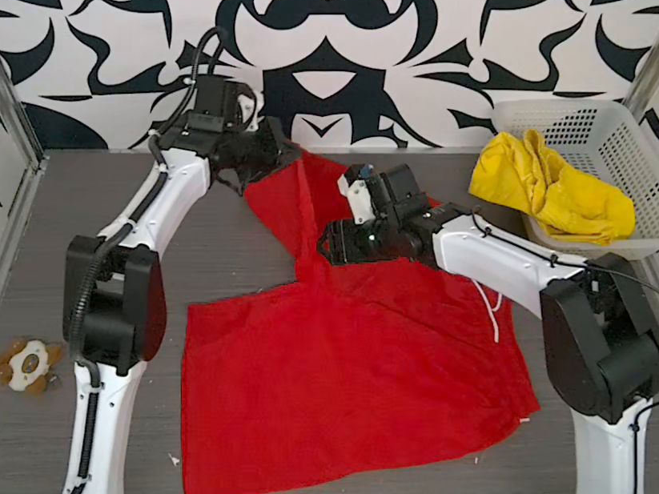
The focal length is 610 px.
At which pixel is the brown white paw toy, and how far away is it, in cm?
(29, 366), 90.5 cm
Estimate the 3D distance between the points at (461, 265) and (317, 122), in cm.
61.2
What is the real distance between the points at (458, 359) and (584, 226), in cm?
29.4
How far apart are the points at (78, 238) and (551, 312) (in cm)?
46.4
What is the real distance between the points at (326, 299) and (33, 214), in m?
0.592
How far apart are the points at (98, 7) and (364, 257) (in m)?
0.625
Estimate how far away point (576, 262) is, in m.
0.587
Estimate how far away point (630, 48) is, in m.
1.115
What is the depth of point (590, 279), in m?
0.581
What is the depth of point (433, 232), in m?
0.718
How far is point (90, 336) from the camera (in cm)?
62.4
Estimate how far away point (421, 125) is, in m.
1.244
